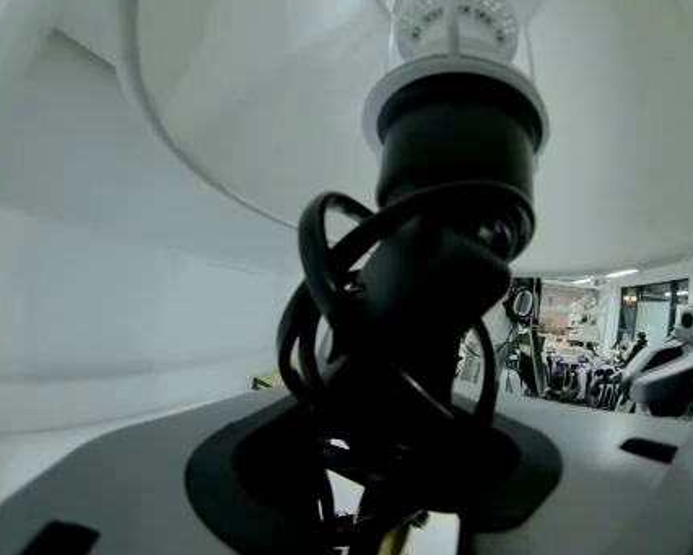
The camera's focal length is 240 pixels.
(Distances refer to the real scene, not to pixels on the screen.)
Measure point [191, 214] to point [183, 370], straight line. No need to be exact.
around 28 cm
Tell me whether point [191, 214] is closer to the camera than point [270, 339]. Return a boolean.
true
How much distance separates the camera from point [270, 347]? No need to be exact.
around 63 cm
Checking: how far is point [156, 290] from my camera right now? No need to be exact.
around 36 cm
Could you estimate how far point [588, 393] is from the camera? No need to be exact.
around 194 cm
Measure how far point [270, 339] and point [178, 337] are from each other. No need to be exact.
around 25 cm
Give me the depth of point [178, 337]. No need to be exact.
around 40 cm
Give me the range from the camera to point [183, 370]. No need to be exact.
around 41 cm
